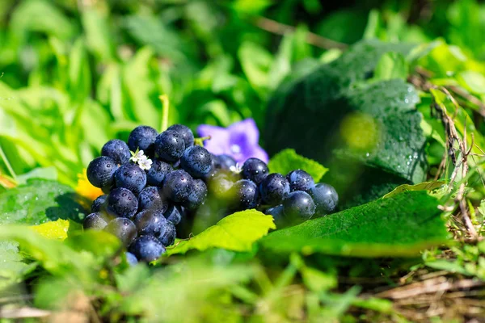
camera range to the purple flower located at (234, 140): 43 cm
camera range to the green leaf located at (369, 229): 30 cm
camera range to the grape cluster located at (188, 190): 32 cm
camera range to pixel (304, 101): 43 cm
camera range to the yellow leaf located at (52, 229): 33 cm
camera range to pixel (260, 79): 52 cm
the dark blue grape located at (147, 249) distance from lens: 30 cm
pixel (276, 4) distance from lens: 63 cm
